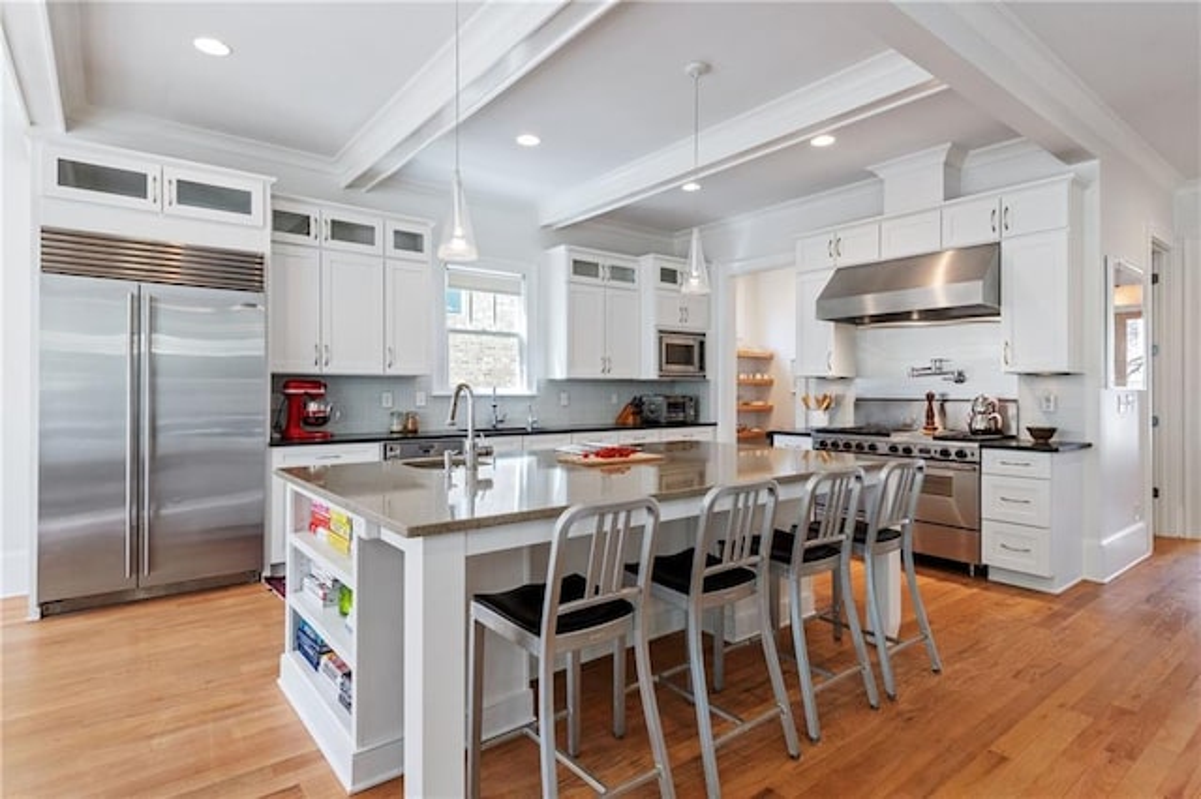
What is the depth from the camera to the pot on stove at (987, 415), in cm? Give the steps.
Edge pixels: (984, 394), (984, 435)
True size parallel to the image plane ≈ 28.0 cm
Size in pixels = 435 - 394 = 41 px
Focal length ≈ 670 px
Distance = focal length × true size / size in pixels = 670 × 28.0 / 41 = 457.6 cm
